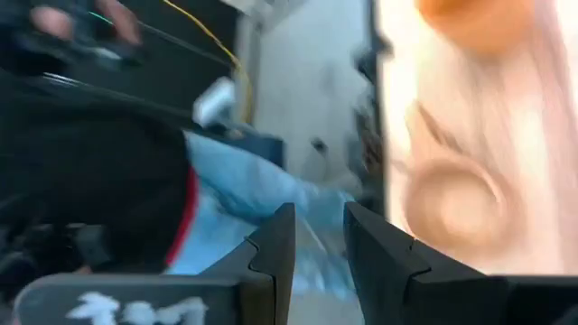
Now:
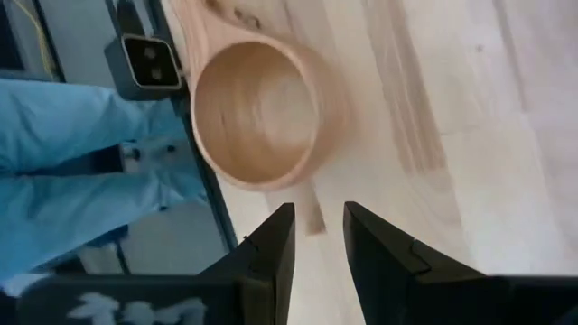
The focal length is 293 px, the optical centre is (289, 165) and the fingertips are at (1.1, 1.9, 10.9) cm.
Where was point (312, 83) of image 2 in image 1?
[501, 200]
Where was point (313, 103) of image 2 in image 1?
[499, 212]
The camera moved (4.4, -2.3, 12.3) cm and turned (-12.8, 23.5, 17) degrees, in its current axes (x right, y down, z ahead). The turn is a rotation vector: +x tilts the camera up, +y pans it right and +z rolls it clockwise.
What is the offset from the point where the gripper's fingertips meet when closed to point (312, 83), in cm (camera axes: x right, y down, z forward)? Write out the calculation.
Match in image 1: (501, 200)
Lens distortion: small, but the parallax is too slight for a reliable depth
Estimated depth ≈ 14.8 cm
Right of the camera = (x - centre x) * depth / focal length = (312 - 289) * 14.8 / 293 = 1.2 cm
Down from the camera = (y - centre y) * depth / focal length = (83 - 165) * 14.8 / 293 = -4.1 cm
From the fingertips = (right, down, depth) - fingertips = (1.2, -4.1, 14.8) - (1.1, 1.9, 10.9) = (0.1, -6.0, 3.9) cm
Between the fingers? no
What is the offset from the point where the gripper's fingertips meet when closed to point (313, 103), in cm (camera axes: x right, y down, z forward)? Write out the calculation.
Match in image 1: (499, 212)
Lens distortion: small, but the parallax is too slight for a reliable depth
Estimated depth ≈ 15.0 cm
Right of the camera = (x - centre x) * depth / focal length = (313 - 289) * 15.0 / 293 = 1.2 cm
Down from the camera = (y - centre y) * depth / focal length = (103 - 165) * 15.0 / 293 = -3.2 cm
From the fingertips = (right, down, depth) - fingertips = (1.2, -3.2, 15.0) - (1.1, 1.9, 10.9) = (0.1, -5.1, 4.1) cm
Between the fingers? no
